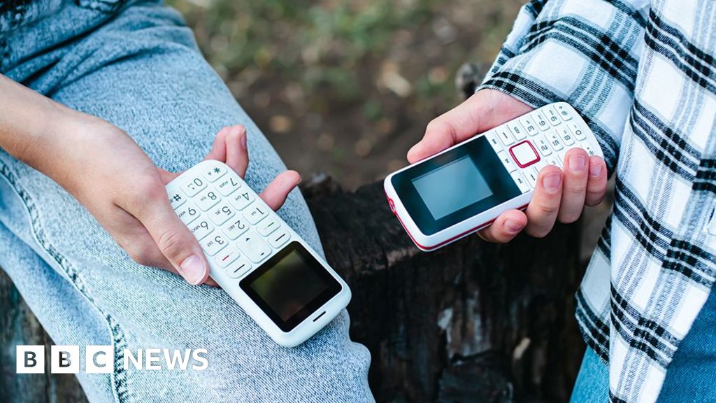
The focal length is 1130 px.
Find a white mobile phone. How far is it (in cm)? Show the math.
Pixel: (482, 175)
Edges: (401, 220), (584, 121)
Span in the image = √((584 − 401)² + (220 − 121)²) = 208 px
Actual span ≈ 10.8 cm
Depth = focal length × actual span ÷ span in the image = 1130 × 10.8 ÷ 208 = 58.7 cm
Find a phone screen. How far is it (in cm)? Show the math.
Pixel: (454, 185)
Edges: (403, 203), (505, 168)
Span in the image = √((505 − 403)² + (203 − 168)²) = 108 px
Actual span ≈ 5.6 cm
Depth = focal length × actual span ÷ span in the image = 1130 × 5.6 ÷ 108 = 58.6 cm
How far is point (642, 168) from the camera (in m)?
0.544
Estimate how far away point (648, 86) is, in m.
0.541
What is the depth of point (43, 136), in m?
0.562
